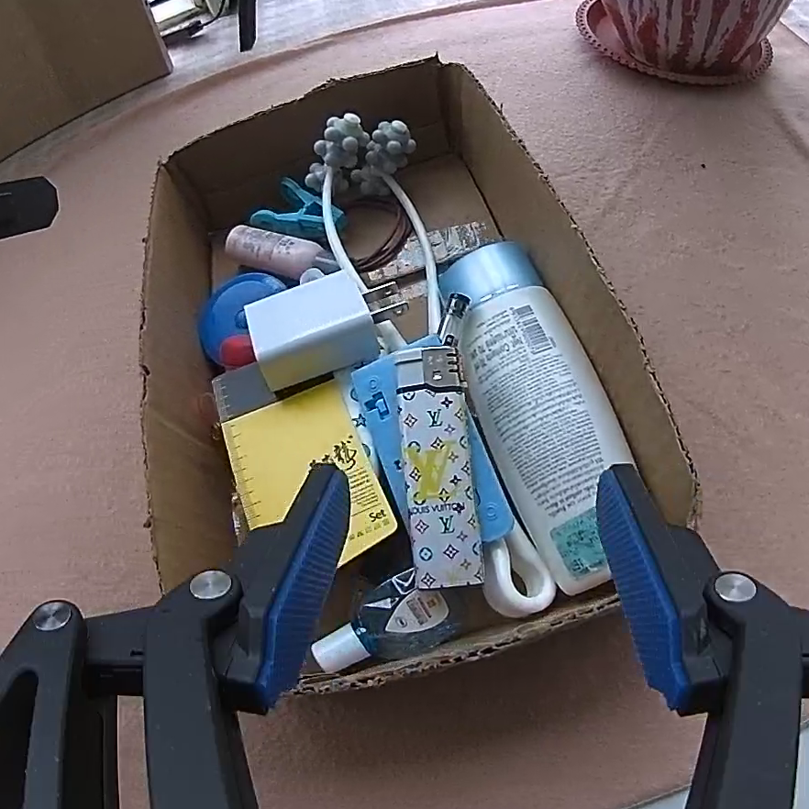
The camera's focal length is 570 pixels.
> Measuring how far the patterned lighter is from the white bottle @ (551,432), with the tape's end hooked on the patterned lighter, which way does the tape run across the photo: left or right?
right
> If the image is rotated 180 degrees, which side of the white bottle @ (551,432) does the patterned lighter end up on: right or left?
right
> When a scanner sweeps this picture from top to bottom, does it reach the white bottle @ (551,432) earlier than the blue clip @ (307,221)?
no
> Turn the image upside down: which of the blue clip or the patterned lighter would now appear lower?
the blue clip
